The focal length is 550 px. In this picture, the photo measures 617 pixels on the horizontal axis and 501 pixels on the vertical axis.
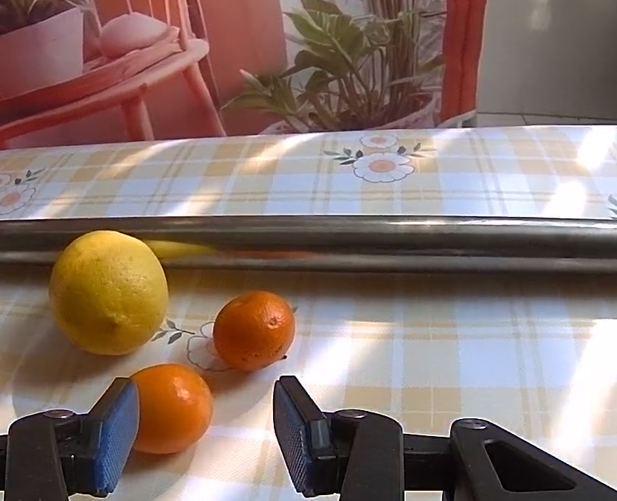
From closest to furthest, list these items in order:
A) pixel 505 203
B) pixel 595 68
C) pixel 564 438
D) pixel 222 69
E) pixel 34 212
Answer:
1. pixel 564 438
2. pixel 505 203
3. pixel 34 212
4. pixel 222 69
5. pixel 595 68

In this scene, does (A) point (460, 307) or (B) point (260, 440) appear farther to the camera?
(A) point (460, 307)

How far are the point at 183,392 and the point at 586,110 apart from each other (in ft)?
4.566

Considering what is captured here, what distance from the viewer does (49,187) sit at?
1.225ft

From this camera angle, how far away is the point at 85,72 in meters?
0.604

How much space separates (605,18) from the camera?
1.120 meters

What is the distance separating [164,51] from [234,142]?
0.328 meters

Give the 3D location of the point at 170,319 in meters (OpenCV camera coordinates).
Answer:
(-0.068, 0.034, 0.264)

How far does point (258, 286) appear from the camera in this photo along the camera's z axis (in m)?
0.275

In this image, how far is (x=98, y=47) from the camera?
0.597 m

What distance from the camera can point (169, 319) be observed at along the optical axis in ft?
0.865

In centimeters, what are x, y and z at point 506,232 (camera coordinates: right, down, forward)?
(9.5, -0.8, 25.1)

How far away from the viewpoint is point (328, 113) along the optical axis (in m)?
0.833

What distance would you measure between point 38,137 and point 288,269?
19.70 inches

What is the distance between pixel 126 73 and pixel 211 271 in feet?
1.483

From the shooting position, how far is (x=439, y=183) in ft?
1.096

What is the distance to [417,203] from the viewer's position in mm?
320

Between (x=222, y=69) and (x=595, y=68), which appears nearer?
(x=222, y=69)

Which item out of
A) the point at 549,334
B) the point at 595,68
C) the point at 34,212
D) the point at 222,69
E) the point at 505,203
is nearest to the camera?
the point at 549,334

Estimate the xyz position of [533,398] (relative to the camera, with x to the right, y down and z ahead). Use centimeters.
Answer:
(9.7, 6.0, 21.2)

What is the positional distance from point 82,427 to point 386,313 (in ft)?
0.589

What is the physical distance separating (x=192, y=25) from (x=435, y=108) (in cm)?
44.8

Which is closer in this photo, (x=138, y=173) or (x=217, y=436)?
(x=217, y=436)
